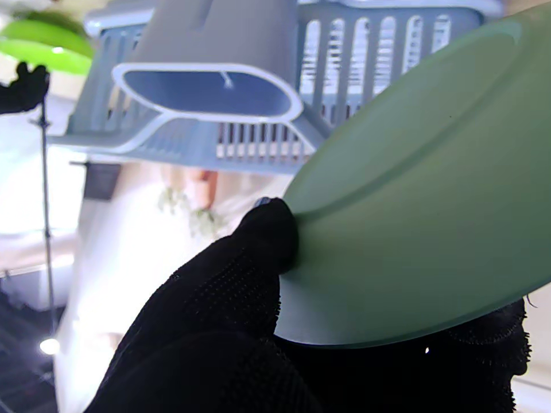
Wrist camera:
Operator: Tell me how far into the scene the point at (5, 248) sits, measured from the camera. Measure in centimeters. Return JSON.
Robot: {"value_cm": 262}
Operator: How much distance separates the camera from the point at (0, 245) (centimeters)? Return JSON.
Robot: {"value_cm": 259}
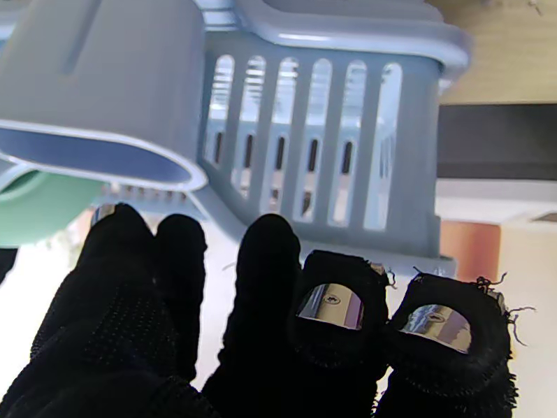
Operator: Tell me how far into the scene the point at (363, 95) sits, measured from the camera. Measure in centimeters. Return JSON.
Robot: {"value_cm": 24}
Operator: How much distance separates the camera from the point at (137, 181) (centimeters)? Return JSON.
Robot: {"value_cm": 23}
